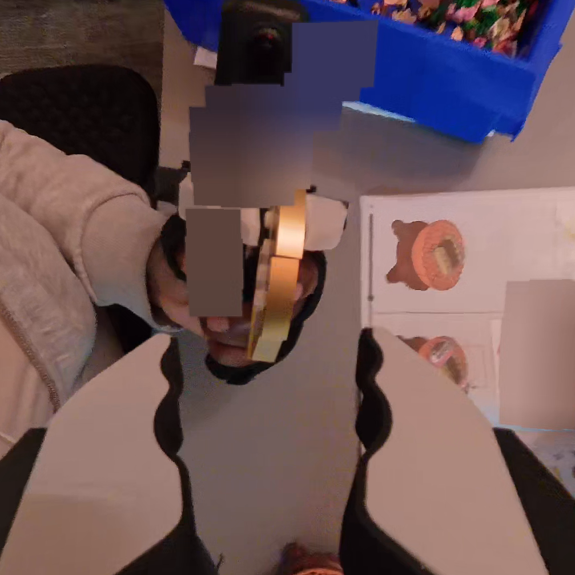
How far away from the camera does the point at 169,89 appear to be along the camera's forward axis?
1.449ft

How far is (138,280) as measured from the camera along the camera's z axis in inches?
12.54

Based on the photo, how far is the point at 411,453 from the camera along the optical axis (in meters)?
0.08

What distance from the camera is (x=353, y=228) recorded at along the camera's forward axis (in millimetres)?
401

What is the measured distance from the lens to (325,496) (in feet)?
1.17

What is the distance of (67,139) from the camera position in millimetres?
466

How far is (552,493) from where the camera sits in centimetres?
7.3

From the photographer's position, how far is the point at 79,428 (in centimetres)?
8.5
